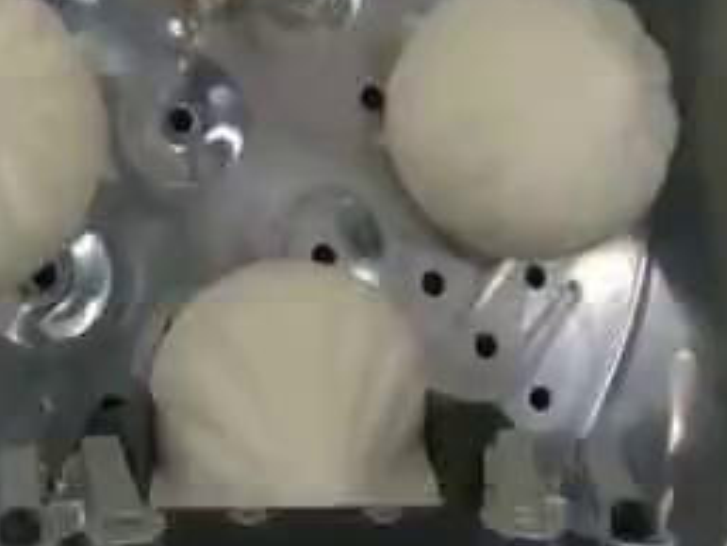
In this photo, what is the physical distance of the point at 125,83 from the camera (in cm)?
22.0

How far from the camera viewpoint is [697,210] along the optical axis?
0.821 ft

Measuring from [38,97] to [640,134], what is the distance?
132 mm

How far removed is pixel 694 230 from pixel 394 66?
89 millimetres

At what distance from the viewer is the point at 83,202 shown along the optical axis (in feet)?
0.617

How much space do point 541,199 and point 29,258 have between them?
11.3 cm

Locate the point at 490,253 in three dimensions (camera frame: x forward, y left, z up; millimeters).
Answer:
(234, -30, 5)

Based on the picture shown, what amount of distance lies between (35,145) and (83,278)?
2.00 inches

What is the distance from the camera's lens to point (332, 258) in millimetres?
236

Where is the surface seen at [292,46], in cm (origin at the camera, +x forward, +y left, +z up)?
(23.3, 1.9, 5.8)

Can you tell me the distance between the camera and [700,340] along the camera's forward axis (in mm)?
248

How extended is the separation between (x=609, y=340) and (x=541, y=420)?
29 mm

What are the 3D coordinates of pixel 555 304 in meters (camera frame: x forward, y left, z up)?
(0.256, -0.050, -0.008)

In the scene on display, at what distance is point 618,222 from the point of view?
22.5cm

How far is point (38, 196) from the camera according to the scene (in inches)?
6.86

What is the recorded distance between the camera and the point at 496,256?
0.821ft

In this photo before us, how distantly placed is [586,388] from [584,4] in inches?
4.05

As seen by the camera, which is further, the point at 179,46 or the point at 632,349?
the point at 632,349

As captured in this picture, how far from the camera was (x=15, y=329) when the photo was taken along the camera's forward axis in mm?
209

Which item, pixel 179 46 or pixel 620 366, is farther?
pixel 620 366
